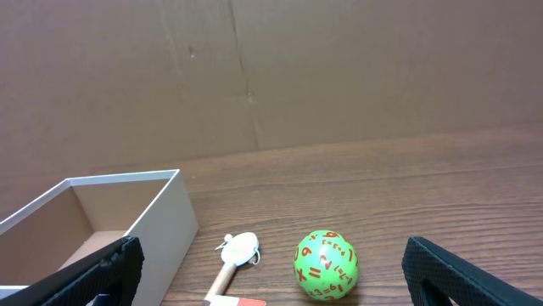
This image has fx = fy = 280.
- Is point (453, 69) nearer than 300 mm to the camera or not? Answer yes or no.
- no
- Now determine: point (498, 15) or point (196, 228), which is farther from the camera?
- point (498, 15)
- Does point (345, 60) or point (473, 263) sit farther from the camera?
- point (345, 60)
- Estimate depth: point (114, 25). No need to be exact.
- 556 mm
